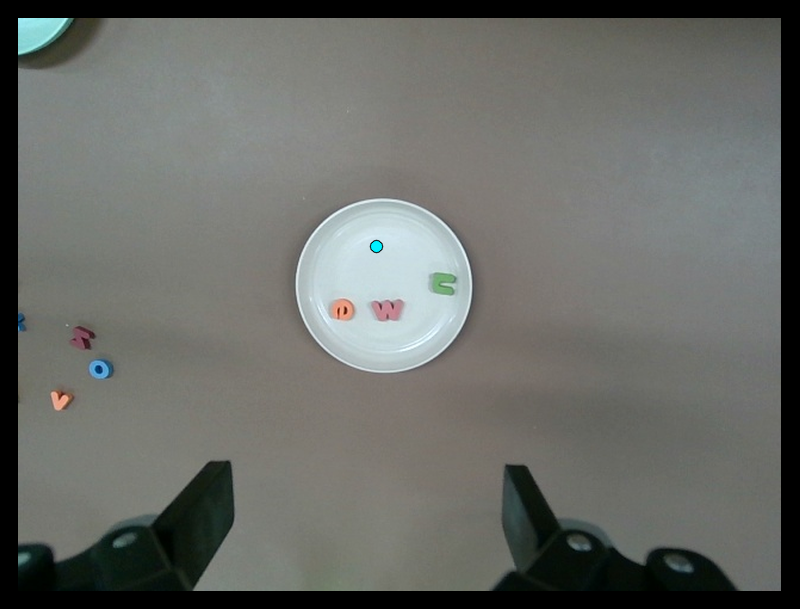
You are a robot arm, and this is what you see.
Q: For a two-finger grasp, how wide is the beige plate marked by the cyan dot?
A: 19.9 cm.
